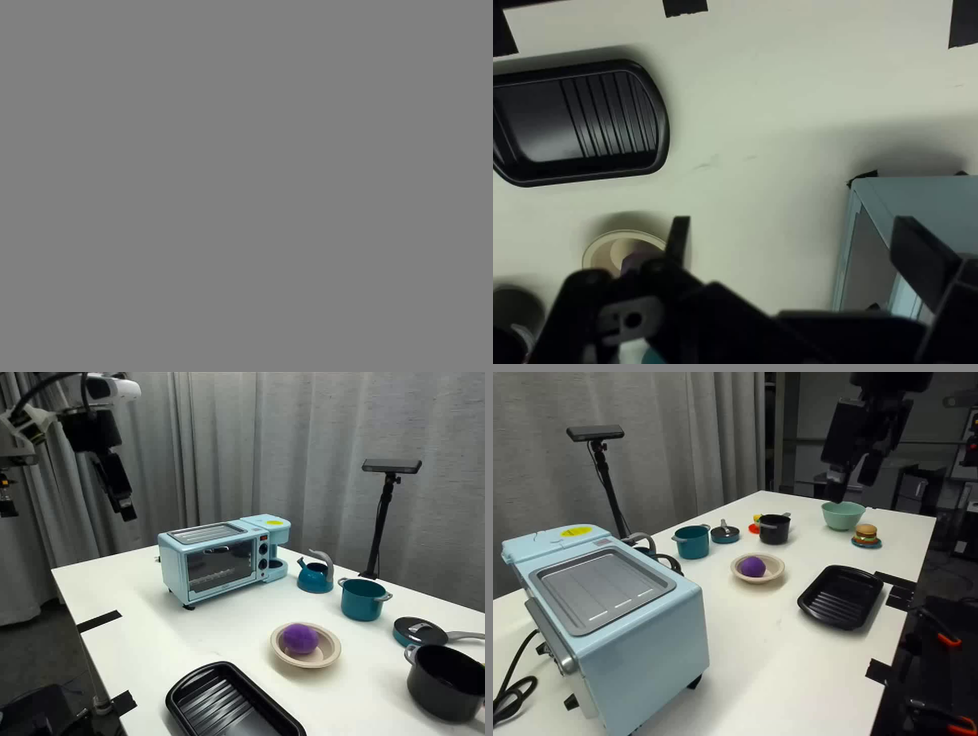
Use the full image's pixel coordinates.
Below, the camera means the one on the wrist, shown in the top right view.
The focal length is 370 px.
shallower of the bowl at (594, 253) and the surface at (754, 319) - The surface at (754, 319).
camera depth of the surface at (714, 230) - 58.5 cm.
further back: the surface at (646, 332) or the surface at (536, 93) - The surface at (536, 93).
depth reading for the surface at (859, 284) - 53.5 cm.
the surface at (934, 116) camera depth - 50.1 cm.
the surface at (934, 116)–the bowl at (594, 253) distance - 51.1 cm.
distance camera to the surface at (613, 100) - 47.4 cm.
